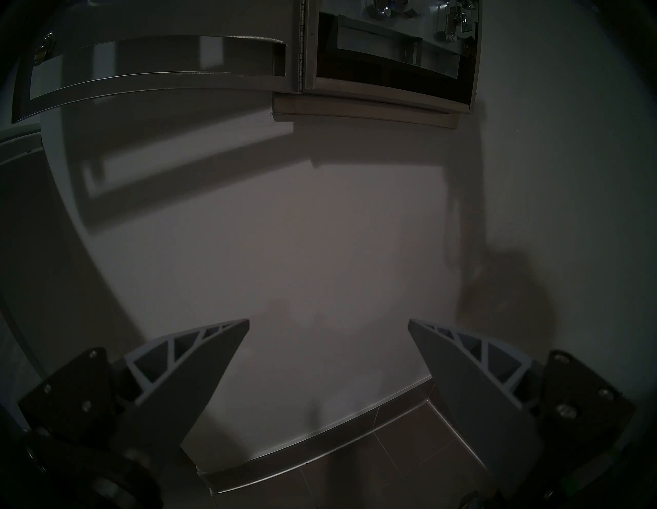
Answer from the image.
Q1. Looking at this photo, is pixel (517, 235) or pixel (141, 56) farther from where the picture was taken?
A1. Pixel (517, 235) sits farther back.

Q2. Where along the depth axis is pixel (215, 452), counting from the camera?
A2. Approximately 56.2 cm.

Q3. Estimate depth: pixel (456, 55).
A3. I'd say 32.7 cm.

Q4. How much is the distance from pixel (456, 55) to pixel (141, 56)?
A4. My estimate is 42.9 cm.

